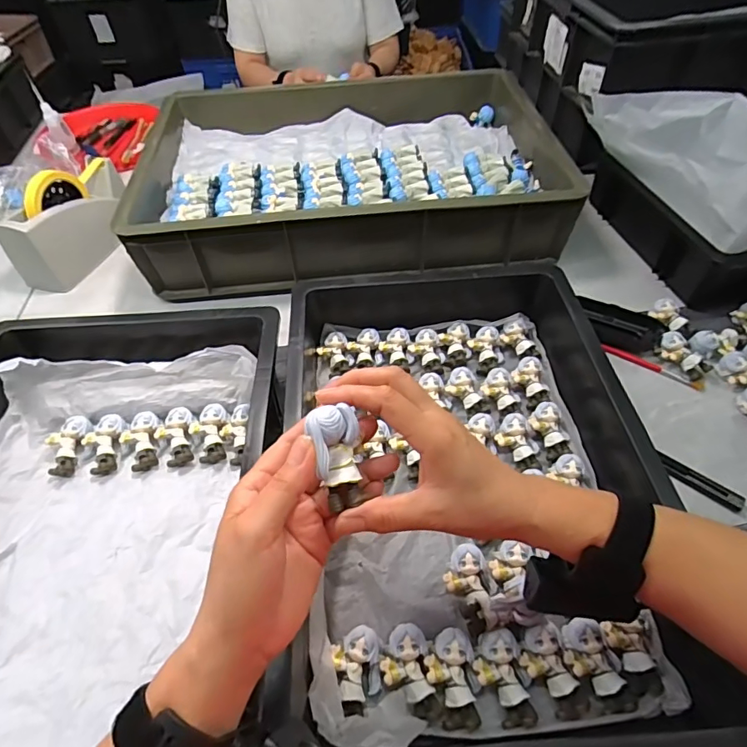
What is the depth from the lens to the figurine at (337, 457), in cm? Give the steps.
Edge pixels: (326, 405), (352, 507)
Physical size across the line of sight ~ 6.0 cm
Apparent size = sqrt((352 - 326)**2 + (507 - 405)**2) = 105 px
Focal length ~ 480 px
Distance = focal length * physical size / apparent size = 480 * 6.0 / 105 = 27.4 cm
